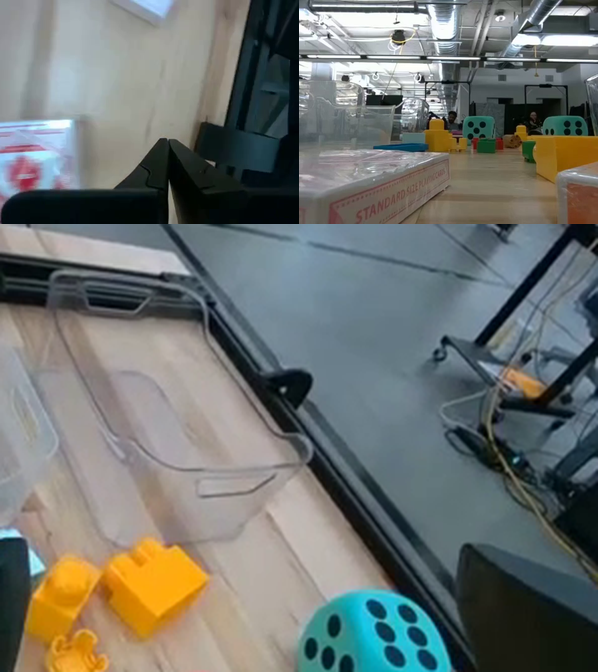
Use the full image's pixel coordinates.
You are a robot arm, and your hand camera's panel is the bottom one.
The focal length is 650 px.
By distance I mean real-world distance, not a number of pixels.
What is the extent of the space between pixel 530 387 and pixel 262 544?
11.443 feet

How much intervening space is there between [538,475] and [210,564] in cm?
316.4

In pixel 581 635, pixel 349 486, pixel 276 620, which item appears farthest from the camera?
pixel 349 486

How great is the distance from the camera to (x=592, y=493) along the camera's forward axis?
124.22 inches

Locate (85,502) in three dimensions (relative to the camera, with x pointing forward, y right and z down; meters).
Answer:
(0.532, -0.180, 0.046)

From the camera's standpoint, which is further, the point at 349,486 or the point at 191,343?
the point at 191,343

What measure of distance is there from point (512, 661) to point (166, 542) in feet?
1.563

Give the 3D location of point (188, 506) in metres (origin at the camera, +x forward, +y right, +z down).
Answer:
(0.510, -0.088, 0.046)

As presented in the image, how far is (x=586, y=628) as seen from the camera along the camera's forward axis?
0.274 ft

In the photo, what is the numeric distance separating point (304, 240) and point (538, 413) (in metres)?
1.901

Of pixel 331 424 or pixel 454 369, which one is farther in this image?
pixel 454 369

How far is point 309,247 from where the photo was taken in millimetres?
4541

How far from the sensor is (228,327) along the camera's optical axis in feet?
2.803

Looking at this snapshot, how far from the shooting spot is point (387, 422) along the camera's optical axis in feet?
10.374

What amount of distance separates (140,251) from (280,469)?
0.561 m

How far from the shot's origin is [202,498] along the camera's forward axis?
0.502m

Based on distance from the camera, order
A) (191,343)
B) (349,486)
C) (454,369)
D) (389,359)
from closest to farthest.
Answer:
(349,486)
(191,343)
(389,359)
(454,369)

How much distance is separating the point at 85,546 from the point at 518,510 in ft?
9.520

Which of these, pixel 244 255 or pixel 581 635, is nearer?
pixel 581 635

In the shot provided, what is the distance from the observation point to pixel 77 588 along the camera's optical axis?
40.6 cm

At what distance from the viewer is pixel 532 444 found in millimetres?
3737

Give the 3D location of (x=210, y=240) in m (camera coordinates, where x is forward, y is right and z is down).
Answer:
(3.786, -0.523, -1.206)

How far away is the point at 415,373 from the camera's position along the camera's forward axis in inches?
147.92
